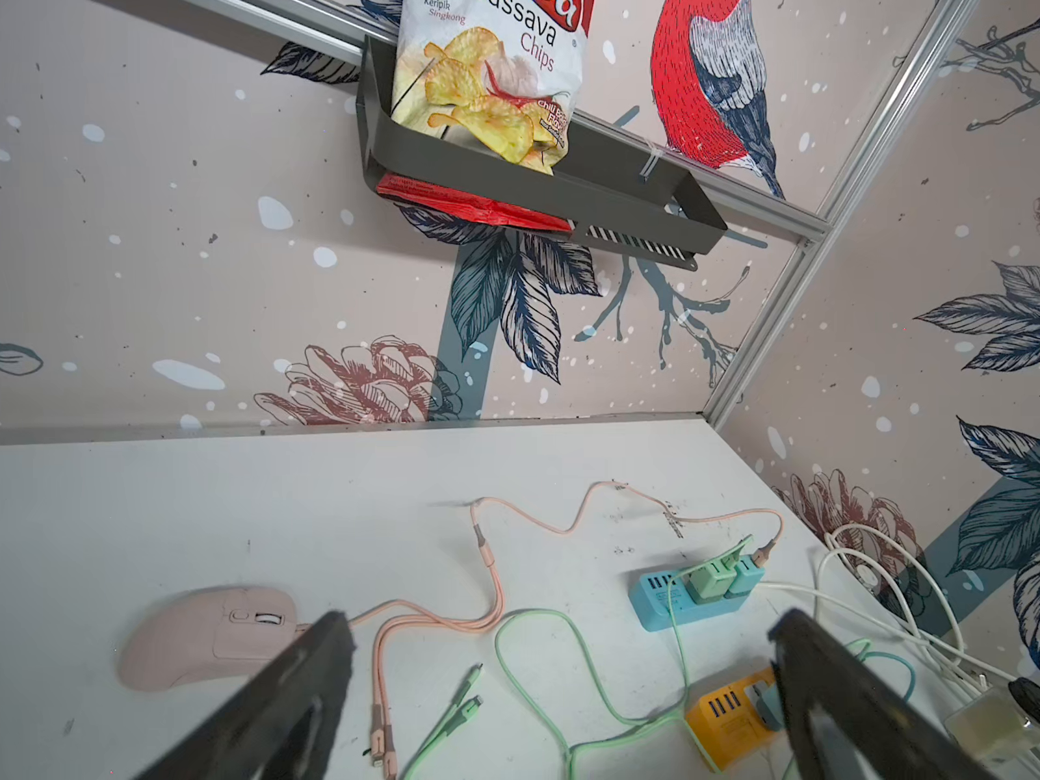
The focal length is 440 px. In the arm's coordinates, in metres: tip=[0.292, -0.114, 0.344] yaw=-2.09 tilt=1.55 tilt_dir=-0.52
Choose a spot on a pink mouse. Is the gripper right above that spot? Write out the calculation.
Pink mouse: pixel (218, 632)
Where the gripper would land: below the image
Offset right in the image ≈ -0.172 m
Offset up in the image ≈ 0.145 m
Image right, in the arm's axes = (cos(yaw), sin(yaw)) = (cos(-2.09), sin(-2.09)) = (-0.496, -0.868)
Image up, in the arm's axes = (-sin(yaw), cos(yaw)) = (0.868, -0.496)
Move = offset right · image right + offset up · image up = -0.172 · (-0.496, -0.868) + 0.145 · (0.868, -0.496) = (0.211, 0.077) m
Goal = tip + move = (0.292, -0.114) + (0.211, 0.077) = (0.503, -0.037) m
Distance to move = √(0.211² + 0.077²) = 0.225 m
Lined up (within 0.02 m)? 0.225 ≥ 0.02, so no
